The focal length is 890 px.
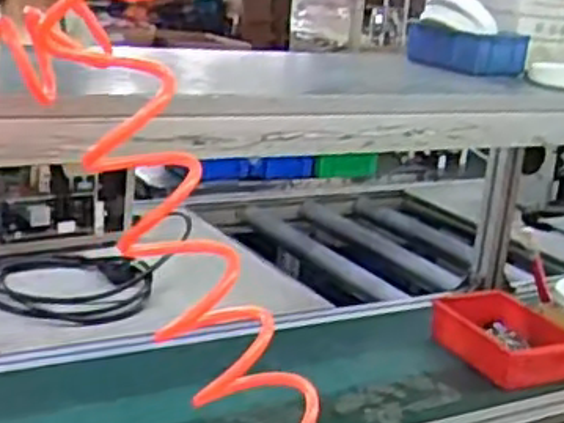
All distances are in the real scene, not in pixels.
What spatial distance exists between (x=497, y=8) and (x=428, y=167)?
124.8 cm

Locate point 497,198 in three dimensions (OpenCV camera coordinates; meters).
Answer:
(0.366, -0.021, 1.493)

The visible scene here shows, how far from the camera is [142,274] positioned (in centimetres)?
143.2

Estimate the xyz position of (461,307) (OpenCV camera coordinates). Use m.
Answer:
(0.280, 0.150, 1.376)

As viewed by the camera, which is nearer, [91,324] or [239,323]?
[239,323]

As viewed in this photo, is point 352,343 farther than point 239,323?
Yes

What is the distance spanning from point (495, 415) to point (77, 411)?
53.6 centimetres

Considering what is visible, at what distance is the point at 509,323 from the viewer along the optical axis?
1.349 metres

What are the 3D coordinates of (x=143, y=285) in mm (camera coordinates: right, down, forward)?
(-216, 115, 1394)

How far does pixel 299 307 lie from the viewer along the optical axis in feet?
4.942

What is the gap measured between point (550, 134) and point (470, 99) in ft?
0.338

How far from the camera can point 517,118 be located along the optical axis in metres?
1.044

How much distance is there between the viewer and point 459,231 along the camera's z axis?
7.004ft

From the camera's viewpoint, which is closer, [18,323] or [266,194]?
[18,323]

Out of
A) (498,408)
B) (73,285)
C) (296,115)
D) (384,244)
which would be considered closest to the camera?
(296,115)

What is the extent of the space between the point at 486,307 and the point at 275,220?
693 mm

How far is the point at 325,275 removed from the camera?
1806 millimetres

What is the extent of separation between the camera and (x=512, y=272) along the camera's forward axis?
156.7 centimetres

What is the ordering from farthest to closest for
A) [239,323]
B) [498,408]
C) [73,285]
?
[73,285], [498,408], [239,323]

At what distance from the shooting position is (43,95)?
69.3 centimetres

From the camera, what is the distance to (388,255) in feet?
6.677

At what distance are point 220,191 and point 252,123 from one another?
1.301 metres

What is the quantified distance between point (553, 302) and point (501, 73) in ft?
1.242
